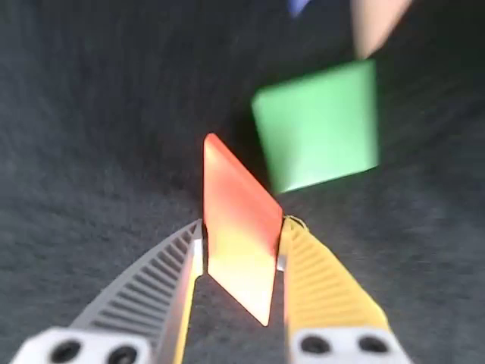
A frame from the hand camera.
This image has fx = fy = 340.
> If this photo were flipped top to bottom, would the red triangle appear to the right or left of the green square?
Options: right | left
left
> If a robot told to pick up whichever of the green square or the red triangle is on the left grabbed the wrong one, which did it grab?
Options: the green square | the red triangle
the green square
